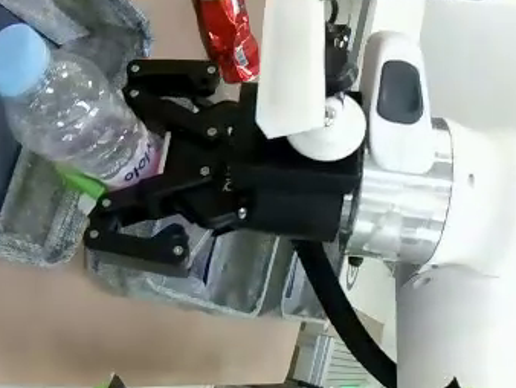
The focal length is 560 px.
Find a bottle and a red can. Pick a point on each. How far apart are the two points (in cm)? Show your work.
Bottle: pixel (70, 118), depth ≈ 25.0 cm
Red can: pixel (234, 46), depth ≈ 65.0 cm
Difference across the image ≈ 20.4 cm
Depth difference = 65.0 − 25.0 = 40.0 cm
Straight-line distance = √(difference across the image² + depth difference²) = √(20.4² + 40.0²) = 44.9 cm
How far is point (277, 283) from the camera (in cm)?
83.3
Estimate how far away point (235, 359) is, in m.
0.93
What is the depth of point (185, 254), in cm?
29.3
